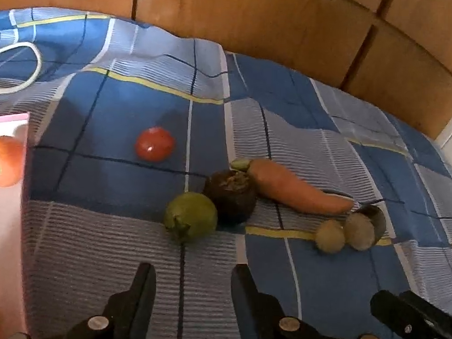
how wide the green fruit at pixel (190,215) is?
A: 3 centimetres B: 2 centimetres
A
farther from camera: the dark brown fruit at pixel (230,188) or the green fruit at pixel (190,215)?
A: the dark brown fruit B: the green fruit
A
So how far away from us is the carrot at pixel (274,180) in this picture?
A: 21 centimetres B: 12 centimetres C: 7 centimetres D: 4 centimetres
A
